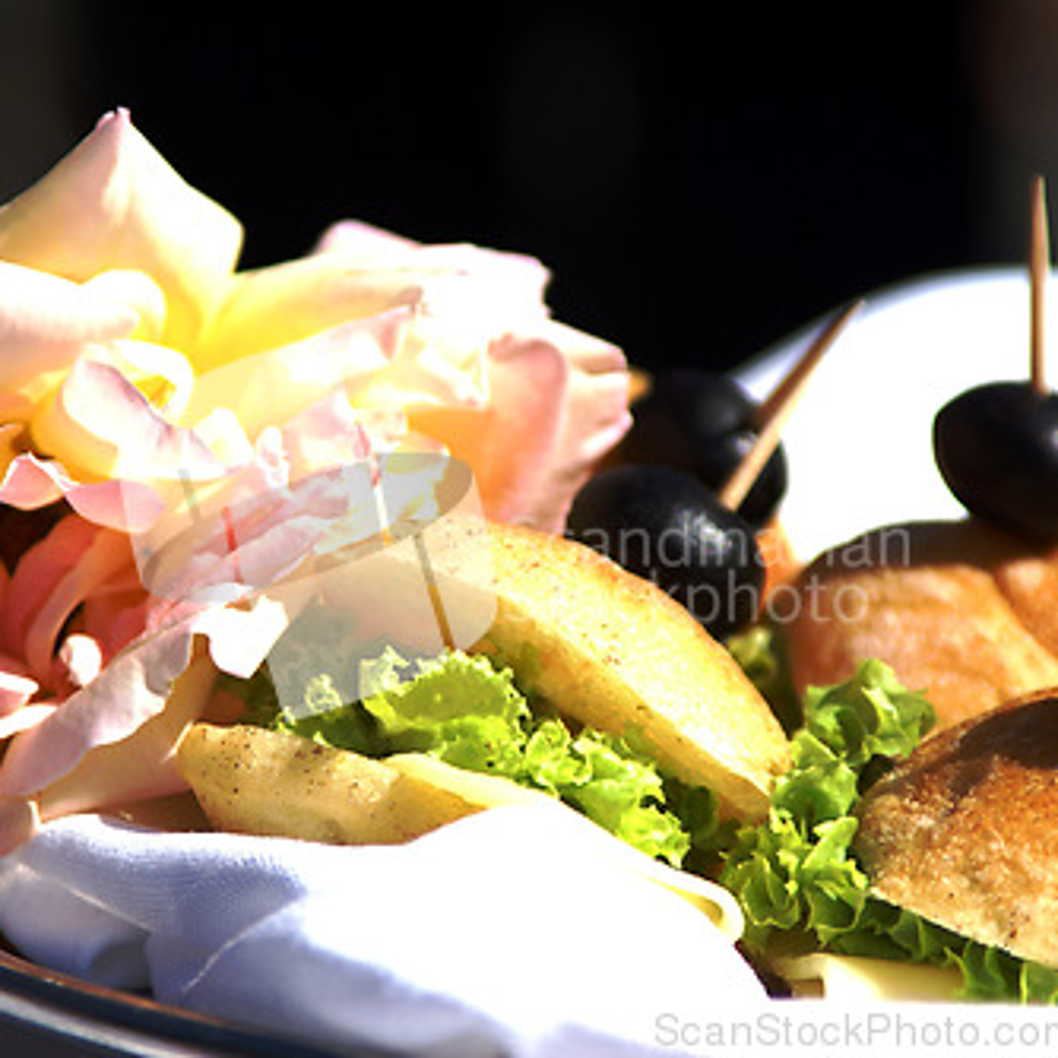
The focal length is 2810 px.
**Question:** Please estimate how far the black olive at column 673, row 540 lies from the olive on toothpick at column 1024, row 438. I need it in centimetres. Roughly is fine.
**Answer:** 5 cm.

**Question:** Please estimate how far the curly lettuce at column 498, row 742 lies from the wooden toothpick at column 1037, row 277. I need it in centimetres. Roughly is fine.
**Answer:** 10 cm.

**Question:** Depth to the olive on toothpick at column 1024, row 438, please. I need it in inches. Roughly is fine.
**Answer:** 14 in.

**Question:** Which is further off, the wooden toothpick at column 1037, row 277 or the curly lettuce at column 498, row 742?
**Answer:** The wooden toothpick.

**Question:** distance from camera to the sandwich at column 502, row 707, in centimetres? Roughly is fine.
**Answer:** 30 cm.

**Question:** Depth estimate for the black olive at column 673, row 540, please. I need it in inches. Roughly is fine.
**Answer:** 13 in.

